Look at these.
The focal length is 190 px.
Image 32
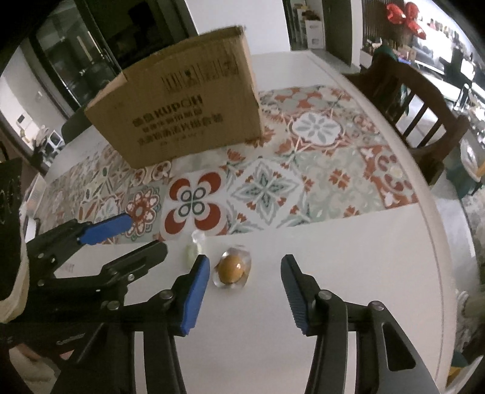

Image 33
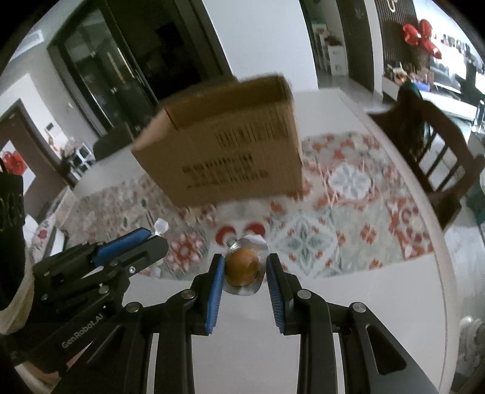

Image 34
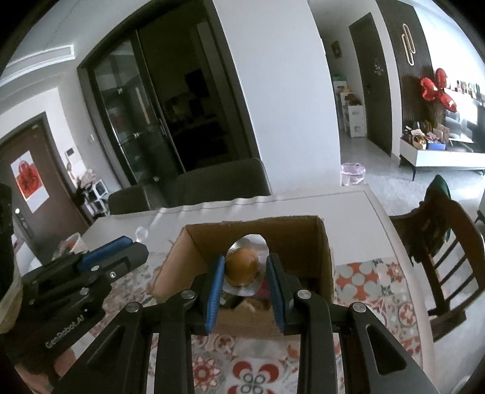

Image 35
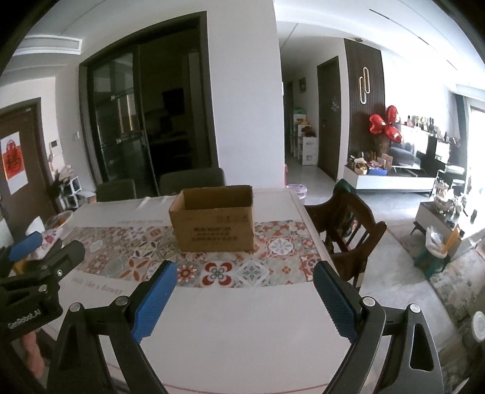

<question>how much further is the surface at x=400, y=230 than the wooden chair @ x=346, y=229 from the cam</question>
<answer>~87.4cm.</answer>
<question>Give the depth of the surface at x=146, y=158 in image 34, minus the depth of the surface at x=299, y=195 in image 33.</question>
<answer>135.3cm.</answer>
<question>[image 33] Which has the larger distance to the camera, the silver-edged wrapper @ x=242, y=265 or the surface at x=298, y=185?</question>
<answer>The surface at x=298, y=185.</answer>
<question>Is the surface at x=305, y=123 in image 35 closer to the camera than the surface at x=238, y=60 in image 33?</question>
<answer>No.</answer>
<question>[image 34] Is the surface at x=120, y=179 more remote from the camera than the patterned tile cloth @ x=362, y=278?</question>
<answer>Yes.</answer>
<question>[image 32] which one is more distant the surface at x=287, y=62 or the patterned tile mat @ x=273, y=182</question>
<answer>The surface at x=287, y=62.</answer>
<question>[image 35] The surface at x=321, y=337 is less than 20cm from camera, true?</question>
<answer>No.</answer>
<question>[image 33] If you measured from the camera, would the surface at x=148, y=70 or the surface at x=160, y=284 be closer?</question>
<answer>The surface at x=160, y=284.</answer>
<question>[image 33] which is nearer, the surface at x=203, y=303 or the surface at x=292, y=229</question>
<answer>The surface at x=203, y=303.</answer>
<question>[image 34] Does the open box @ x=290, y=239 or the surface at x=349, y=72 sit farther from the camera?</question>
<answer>The surface at x=349, y=72.</answer>
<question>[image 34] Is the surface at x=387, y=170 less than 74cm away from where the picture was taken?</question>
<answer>No.</answer>
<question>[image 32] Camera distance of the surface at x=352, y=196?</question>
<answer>~18.5cm.</answer>
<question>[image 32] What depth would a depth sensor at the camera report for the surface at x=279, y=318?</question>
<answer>~14.8cm.</answer>
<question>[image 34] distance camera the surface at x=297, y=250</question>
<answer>~30.2cm.</answer>
